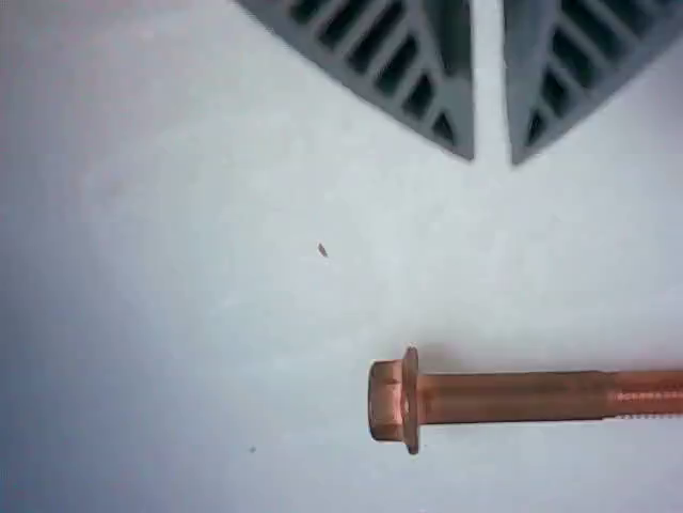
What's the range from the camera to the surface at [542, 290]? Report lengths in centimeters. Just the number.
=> 21.6
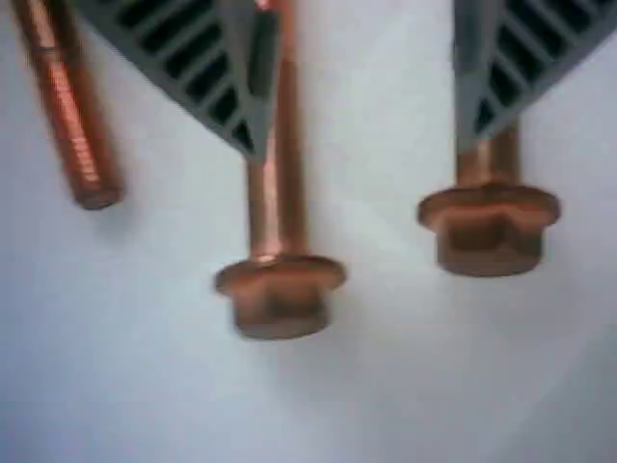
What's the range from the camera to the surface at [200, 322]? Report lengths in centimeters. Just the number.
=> 15.0
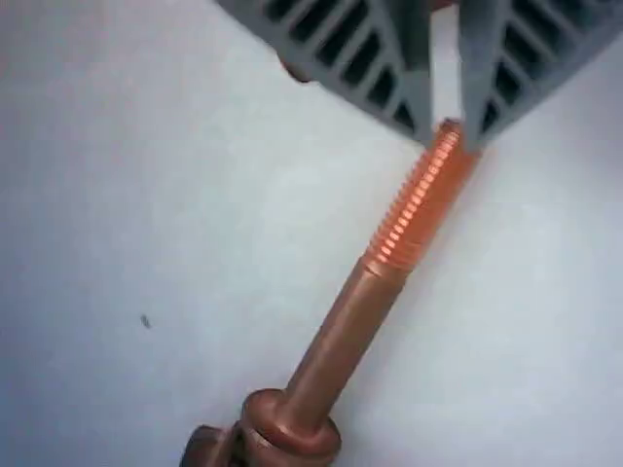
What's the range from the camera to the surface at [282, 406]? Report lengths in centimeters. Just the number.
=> 14.3
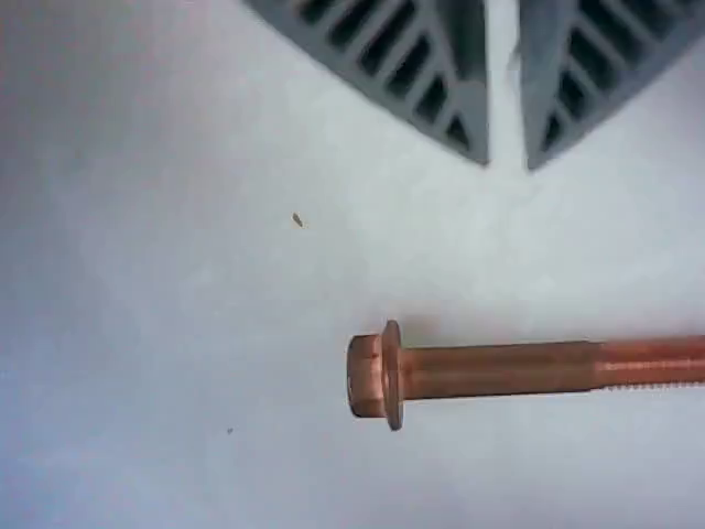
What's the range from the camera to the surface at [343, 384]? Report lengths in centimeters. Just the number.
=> 16.7
